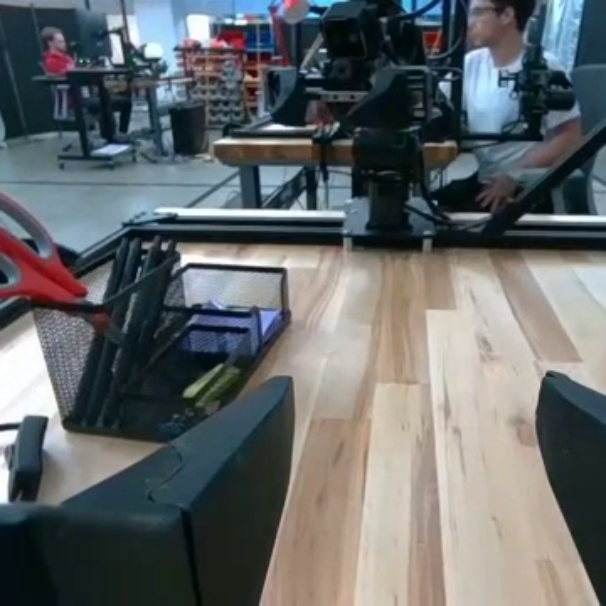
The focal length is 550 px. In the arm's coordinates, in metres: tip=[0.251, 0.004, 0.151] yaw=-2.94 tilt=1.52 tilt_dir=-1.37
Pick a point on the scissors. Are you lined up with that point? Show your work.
Scissors: at (42, 280)
Where the gripper would land if lowered vertically: below the image
Offset right in the image ≈ -0.215 m
Offset up in the image ≈ 0.220 m
Image right, in the arm's axes = (cos(yaw), sin(yaw)) = (cos(-2.94), sin(-2.94)) = (-0.980, -0.200)
Image up, in the arm's axes = (-sin(yaw), cos(yaw)) = (0.200, -0.980)
Move = offset right × image right + offset up × image up = -0.215 × (-0.980, -0.200) + 0.220 × (0.200, -0.980) = (0.255, -0.173) m
Goal = tip + move = (0.251, 0.004) + (0.255, -0.173) = (0.506, -0.169) m
Length of the move = √(0.255² + (-0.173)²) = 0.308 m
Lined up (within 0.02 m)? 0.308 ≥ 0.02, so no
